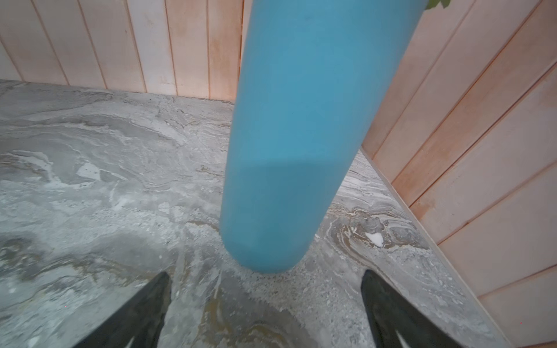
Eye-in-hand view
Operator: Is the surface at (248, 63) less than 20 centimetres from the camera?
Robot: yes
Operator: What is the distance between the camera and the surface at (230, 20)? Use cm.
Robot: 38 centimetres
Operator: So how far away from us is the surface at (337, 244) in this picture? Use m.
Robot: 0.22 metres
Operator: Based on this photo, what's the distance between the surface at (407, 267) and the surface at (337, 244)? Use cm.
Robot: 8 centimetres
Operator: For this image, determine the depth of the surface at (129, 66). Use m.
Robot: 0.40 metres
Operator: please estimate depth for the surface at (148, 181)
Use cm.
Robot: 24 centimetres
